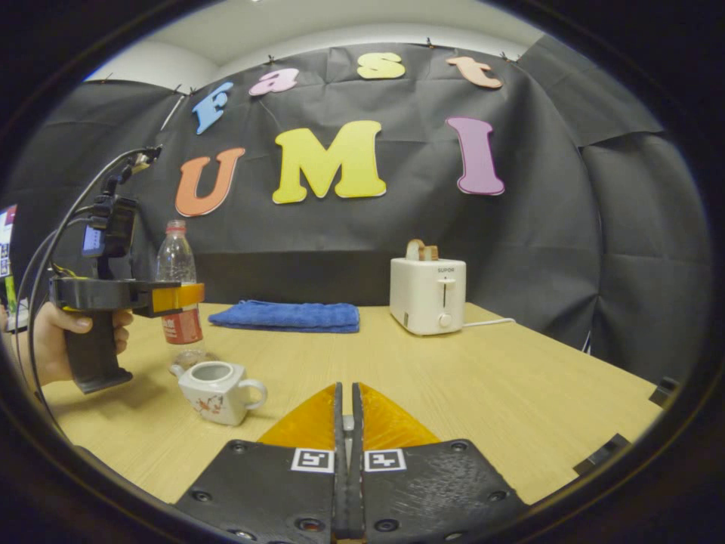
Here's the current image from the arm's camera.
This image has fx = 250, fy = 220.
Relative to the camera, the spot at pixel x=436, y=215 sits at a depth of 0.648m.
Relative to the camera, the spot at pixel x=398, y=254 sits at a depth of 0.679m.
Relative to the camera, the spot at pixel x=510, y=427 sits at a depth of 0.158m.
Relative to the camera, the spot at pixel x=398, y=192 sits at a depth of 0.659m.
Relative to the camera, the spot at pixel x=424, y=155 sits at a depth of 0.634m.
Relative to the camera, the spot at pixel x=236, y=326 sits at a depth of 0.490m.
